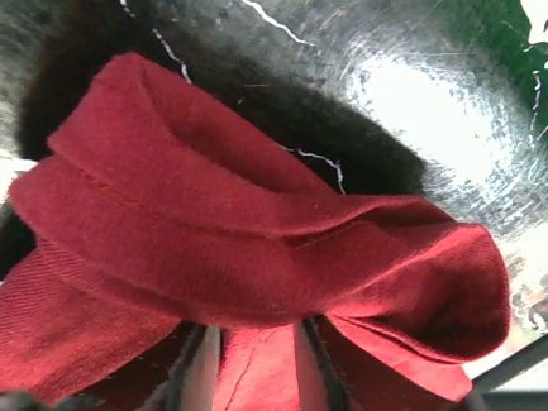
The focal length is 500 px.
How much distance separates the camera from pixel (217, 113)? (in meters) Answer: The depth is 0.099 m.
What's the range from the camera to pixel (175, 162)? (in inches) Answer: It's 3.5 in away.
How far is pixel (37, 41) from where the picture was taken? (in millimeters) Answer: 86 mm from the camera.
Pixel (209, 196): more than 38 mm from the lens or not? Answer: Yes
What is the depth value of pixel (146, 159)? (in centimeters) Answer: Its depth is about 8.7 cm.
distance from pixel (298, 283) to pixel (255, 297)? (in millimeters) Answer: ~11 mm
